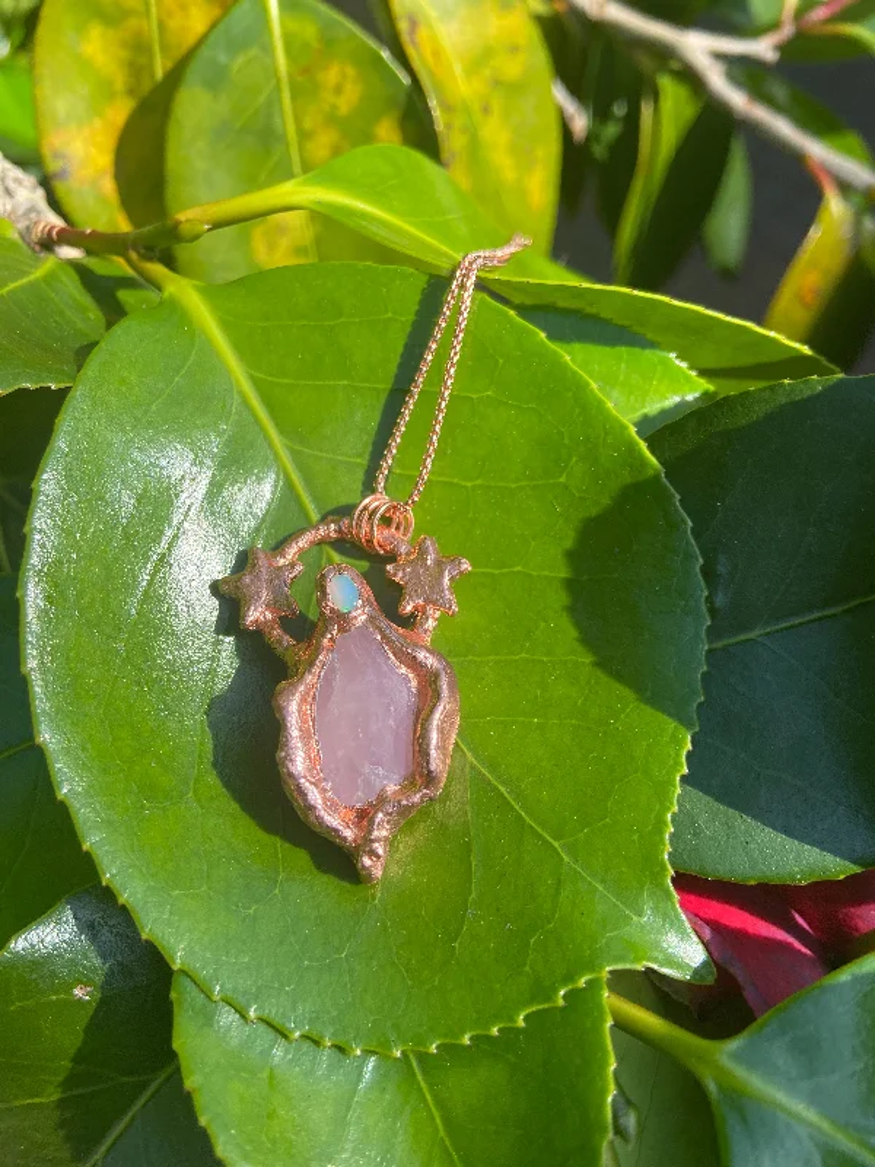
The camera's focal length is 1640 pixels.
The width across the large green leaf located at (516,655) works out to 3 in.
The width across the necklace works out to 1 in.
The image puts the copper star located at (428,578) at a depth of 7 in.
